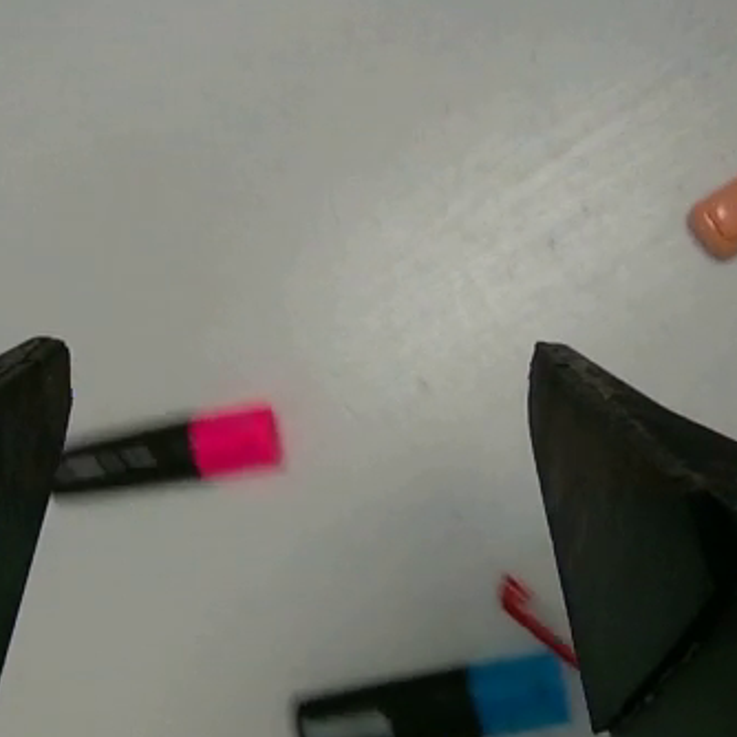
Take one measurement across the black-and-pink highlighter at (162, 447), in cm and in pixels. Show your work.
True size ~ 2.5 cm
Edge pixels: (158, 423), (170, 482)
Size in the image = sqrt((170 - 158)**2 + (482 - 423)**2) = 60 px
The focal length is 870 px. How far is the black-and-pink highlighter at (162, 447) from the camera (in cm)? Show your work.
Depth = focal length * true size / size in the image = 870 * 2.5 / 60 = 36.2 cm
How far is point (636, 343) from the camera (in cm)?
34.3
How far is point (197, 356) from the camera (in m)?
0.38
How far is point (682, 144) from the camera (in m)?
0.35
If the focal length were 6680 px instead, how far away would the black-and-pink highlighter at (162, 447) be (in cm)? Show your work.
Depth = focal length * true size / size in the image = 6680 * 2.5 / 60 = 278.3 cm
